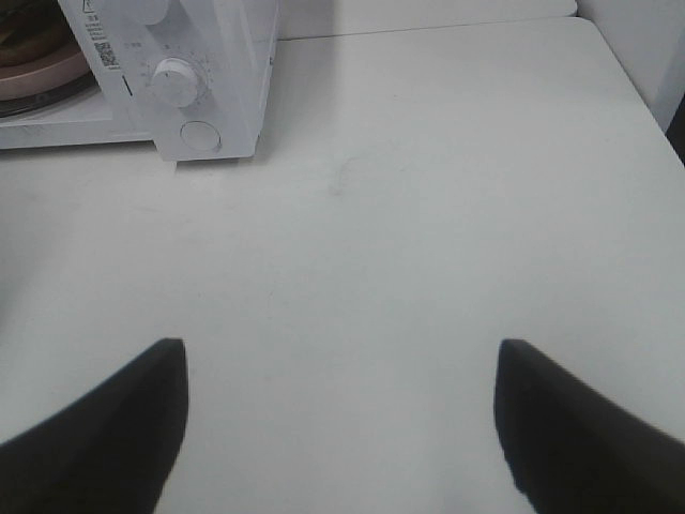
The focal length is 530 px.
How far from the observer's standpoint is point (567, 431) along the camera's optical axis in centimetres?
9.0

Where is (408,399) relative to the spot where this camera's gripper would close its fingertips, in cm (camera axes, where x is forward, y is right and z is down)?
(24.1, 4.4, 7.9)

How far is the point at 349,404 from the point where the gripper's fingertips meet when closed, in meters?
0.26

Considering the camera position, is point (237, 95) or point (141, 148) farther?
point (141, 148)

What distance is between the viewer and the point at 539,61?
62.0 centimetres

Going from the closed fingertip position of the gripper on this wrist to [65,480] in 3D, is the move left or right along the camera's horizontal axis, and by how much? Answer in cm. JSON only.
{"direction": "left", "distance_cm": 3.5}

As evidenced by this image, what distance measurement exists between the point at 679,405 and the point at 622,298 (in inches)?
3.31

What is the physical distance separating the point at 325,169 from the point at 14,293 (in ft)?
0.95

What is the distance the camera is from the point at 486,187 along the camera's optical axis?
1.607ft

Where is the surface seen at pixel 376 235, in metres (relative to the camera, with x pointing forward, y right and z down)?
(0.462, 0.029, -0.001)

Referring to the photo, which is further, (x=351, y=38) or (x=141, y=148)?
(x=351, y=38)

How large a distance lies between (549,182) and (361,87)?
242mm

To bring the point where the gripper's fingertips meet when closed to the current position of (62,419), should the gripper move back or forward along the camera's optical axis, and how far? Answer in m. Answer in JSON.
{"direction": "back", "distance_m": 0.038}

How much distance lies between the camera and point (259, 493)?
0.33 metres

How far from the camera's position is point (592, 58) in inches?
24.24

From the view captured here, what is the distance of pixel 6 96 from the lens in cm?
52.8

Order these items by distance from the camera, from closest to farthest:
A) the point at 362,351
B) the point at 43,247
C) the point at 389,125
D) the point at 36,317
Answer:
1. the point at 362,351
2. the point at 36,317
3. the point at 43,247
4. the point at 389,125

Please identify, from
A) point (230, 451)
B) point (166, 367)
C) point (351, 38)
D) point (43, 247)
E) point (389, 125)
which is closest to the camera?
point (166, 367)

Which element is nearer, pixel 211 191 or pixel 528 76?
pixel 211 191

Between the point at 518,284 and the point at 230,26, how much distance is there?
0.32 meters

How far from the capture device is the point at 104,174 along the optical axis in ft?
1.79

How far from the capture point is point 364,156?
1.747 ft

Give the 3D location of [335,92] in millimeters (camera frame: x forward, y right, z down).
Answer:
(611, -9, -165)

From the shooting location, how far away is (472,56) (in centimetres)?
63.7

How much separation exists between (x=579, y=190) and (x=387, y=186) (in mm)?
170

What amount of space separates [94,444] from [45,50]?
2.114 feet

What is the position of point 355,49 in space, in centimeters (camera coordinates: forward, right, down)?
(66.9, 1.6, -23.3)
